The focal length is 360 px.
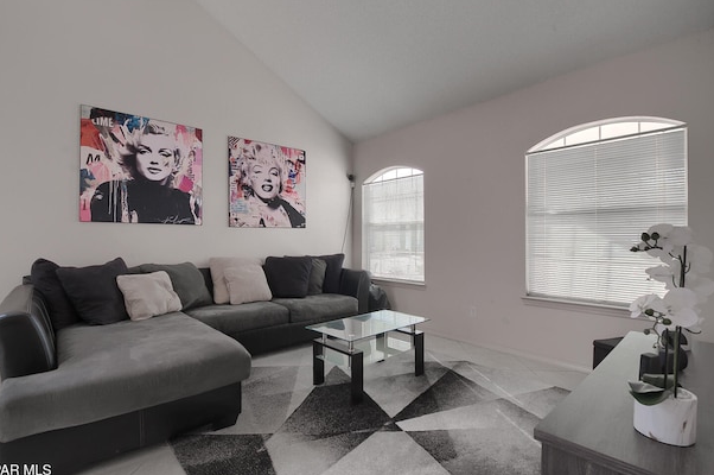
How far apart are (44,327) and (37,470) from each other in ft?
2.67

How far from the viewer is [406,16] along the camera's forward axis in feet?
9.84

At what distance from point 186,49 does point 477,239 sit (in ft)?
11.7

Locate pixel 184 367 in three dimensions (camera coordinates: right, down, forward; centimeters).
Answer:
(-91, 68, 186)

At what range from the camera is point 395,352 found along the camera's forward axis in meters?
2.77

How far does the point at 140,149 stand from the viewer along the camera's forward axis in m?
3.37

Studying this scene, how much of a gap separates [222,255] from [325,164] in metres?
1.85

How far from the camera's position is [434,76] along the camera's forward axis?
355 cm

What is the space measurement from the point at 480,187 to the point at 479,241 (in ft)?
1.83

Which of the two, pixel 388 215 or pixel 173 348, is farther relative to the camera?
pixel 388 215

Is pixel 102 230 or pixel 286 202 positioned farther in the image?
pixel 286 202

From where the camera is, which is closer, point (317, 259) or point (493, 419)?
point (493, 419)

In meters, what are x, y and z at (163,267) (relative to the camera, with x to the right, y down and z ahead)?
(-1.79, 0.28, 3.27)

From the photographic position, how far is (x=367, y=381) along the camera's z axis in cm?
275

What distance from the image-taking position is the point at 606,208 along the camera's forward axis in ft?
9.76

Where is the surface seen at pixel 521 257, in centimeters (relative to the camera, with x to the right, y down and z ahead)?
(154, 18, 340)

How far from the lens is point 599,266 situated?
3.01 m

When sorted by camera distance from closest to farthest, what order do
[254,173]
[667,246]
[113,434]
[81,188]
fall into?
[667,246] → [113,434] → [81,188] → [254,173]

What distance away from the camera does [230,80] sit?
399 centimetres

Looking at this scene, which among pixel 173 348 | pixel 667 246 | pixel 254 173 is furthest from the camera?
pixel 254 173

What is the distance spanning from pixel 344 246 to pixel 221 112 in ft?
7.61

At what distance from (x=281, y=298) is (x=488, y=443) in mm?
2464

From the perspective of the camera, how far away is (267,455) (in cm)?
181
